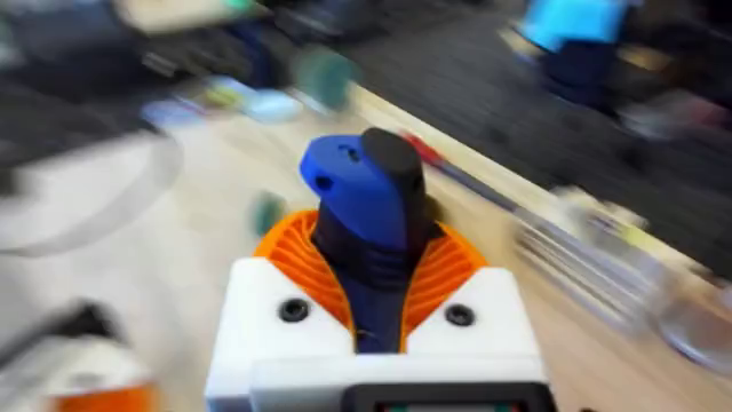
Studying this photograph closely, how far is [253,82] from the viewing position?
7.882 ft

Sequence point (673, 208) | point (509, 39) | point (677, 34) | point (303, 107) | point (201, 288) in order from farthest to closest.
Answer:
point (509, 39), point (677, 34), point (673, 208), point (303, 107), point (201, 288)

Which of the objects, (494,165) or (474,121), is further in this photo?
(474,121)

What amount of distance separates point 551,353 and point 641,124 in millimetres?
2413

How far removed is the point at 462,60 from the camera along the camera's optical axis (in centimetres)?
345.2

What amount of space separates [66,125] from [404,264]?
1.212 metres

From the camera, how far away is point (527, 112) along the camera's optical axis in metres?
2.681

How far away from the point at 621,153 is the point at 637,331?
2.127 m

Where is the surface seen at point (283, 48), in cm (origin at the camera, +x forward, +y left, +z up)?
(345.6, 72.7, 125.0)

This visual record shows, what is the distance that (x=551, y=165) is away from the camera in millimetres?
2222

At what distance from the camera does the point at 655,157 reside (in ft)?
7.375

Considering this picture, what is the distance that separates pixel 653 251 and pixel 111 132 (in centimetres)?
111.7

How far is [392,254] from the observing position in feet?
0.520

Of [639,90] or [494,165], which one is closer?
[494,165]

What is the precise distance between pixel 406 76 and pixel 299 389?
3306mm

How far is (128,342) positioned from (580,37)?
6.011 ft

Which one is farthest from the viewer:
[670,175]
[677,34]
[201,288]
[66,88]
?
[677,34]

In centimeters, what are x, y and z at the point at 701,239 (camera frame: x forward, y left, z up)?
(176.5, -139.6, -16.9)

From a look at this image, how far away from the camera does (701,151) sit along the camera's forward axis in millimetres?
2275

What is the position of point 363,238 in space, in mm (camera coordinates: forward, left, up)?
(158, 3, -15)

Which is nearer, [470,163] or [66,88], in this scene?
[470,163]

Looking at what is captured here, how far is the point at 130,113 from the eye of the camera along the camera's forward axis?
109.0cm

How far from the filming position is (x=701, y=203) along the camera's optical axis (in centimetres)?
194.7
